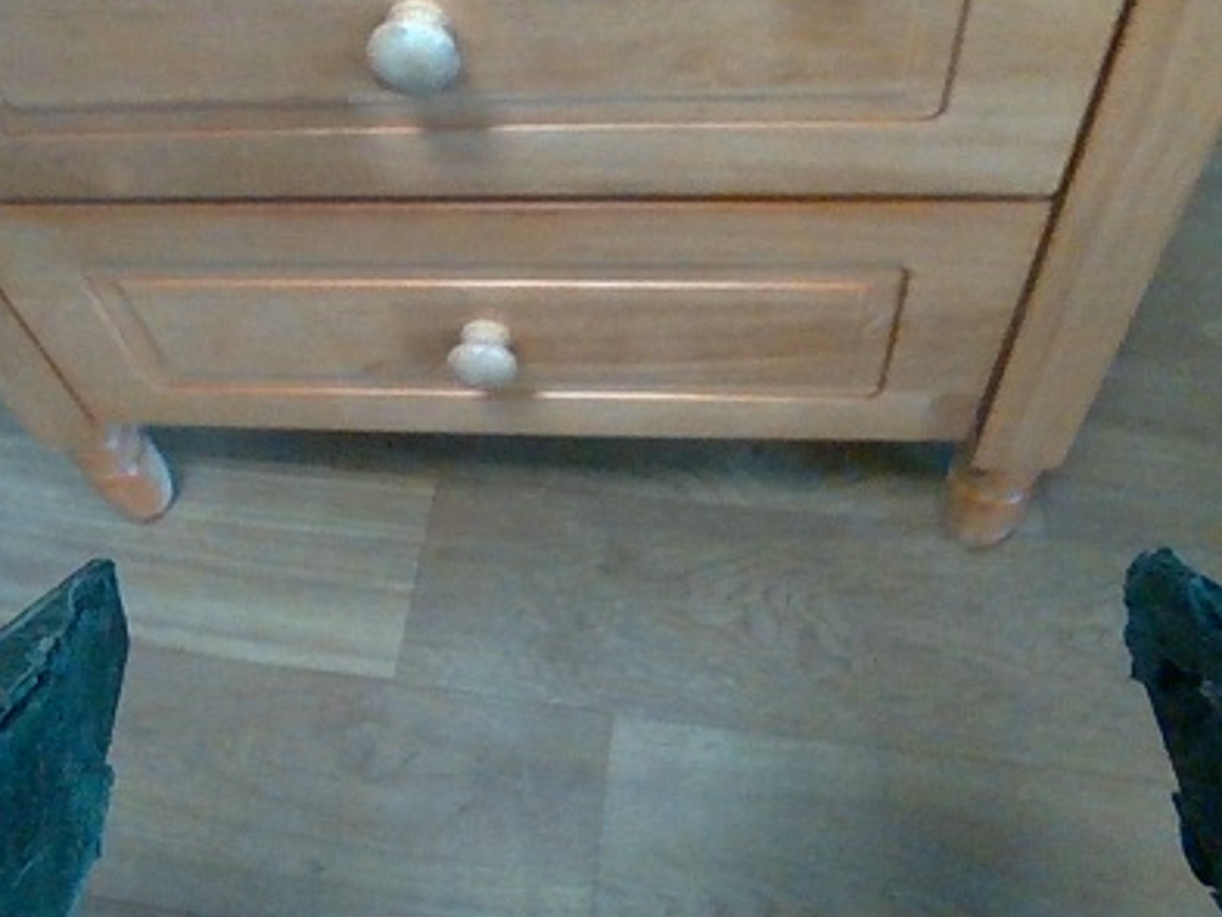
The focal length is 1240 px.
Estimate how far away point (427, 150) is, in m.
0.384
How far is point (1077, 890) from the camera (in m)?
0.488
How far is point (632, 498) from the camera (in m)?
0.616
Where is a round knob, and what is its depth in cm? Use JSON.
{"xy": [411, 51], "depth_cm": 33.0}
